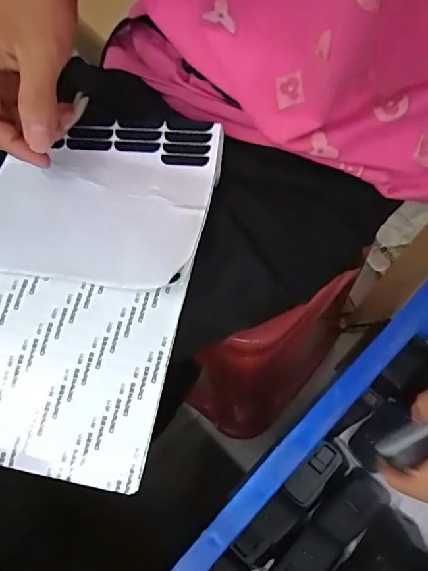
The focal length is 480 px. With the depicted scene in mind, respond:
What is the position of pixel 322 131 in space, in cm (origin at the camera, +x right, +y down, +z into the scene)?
(7.9, -10.8, 36.7)

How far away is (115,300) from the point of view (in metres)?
0.324

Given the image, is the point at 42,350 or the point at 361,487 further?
the point at 361,487

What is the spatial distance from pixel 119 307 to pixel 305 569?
10.67 inches

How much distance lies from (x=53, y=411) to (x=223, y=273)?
15.1 cm

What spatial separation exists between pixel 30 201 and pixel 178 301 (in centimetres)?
13.7

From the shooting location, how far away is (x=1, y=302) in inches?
12.49

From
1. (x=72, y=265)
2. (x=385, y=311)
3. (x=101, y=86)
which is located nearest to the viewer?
(x=72, y=265)

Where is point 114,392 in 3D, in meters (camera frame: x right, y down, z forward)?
(-0.064, 0.070, 0.303)

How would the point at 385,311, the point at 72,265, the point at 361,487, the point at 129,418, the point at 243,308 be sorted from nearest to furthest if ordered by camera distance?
the point at 129,418
the point at 72,265
the point at 243,308
the point at 361,487
the point at 385,311

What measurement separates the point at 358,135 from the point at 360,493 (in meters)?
0.298

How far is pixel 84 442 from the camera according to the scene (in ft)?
0.961

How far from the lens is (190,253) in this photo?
326 millimetres

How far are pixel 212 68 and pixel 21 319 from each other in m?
0.230

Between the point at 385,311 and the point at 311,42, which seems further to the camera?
the point at 385,311

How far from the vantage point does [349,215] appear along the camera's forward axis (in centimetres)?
43.4

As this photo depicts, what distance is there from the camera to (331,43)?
0.995ft

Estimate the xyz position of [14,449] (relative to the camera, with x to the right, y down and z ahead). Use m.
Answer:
(-0.126, 0.104, 0.290)

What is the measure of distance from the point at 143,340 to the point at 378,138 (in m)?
0.231

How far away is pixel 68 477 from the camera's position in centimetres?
28.8

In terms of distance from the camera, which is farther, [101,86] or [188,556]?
[101,86]

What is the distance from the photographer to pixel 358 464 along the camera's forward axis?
1.458 ft

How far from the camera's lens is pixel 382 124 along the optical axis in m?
0.374
